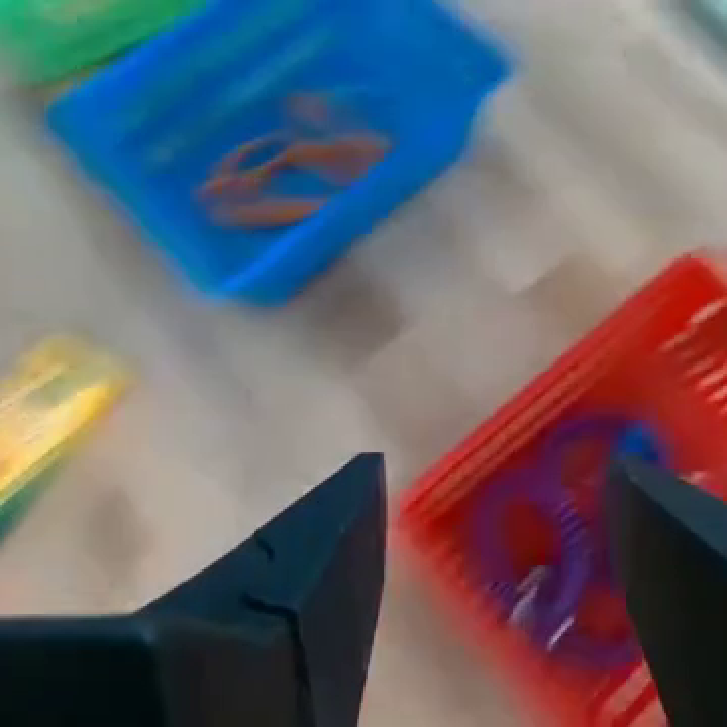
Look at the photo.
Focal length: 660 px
If this photo were rotated a quarter turn clockwise, which part would the red basket @ 685,364 end up in, bottom or top? Format: JSON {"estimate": "bottom"}
Within the frame, could more equal-width items be lined up side by side to the right of the green basket @ 53,37 than to its left? Format: JSON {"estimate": "yes"}
